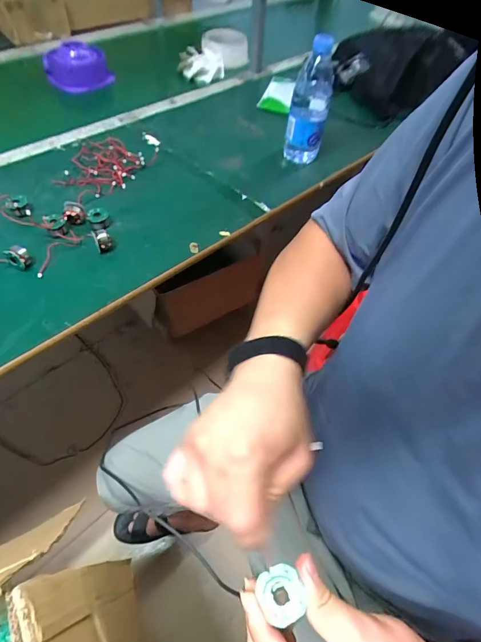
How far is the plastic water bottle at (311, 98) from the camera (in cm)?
64.6
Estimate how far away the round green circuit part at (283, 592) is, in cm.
22.6
